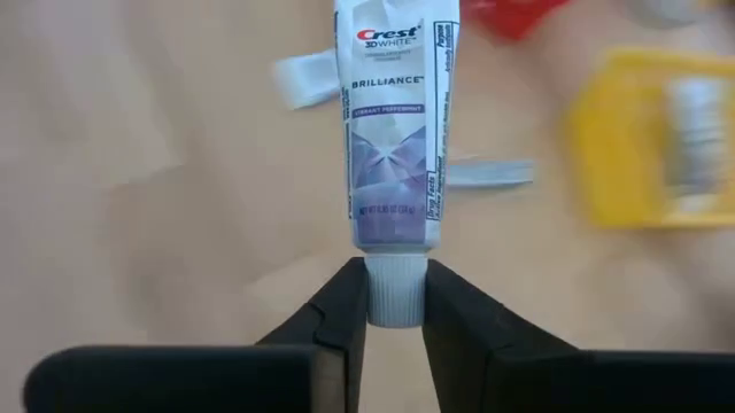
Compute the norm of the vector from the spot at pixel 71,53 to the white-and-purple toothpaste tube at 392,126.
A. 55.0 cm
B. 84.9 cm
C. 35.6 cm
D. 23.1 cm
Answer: D
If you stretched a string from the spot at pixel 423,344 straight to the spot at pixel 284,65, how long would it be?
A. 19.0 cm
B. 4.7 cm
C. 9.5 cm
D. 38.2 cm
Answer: A
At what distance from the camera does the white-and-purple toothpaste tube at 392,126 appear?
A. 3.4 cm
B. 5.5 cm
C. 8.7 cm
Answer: C
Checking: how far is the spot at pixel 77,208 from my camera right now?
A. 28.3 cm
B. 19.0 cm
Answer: B
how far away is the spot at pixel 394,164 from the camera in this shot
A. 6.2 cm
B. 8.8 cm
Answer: B
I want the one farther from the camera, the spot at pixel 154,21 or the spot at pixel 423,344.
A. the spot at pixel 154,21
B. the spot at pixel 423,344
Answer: A
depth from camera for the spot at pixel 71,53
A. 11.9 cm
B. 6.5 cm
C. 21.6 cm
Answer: C
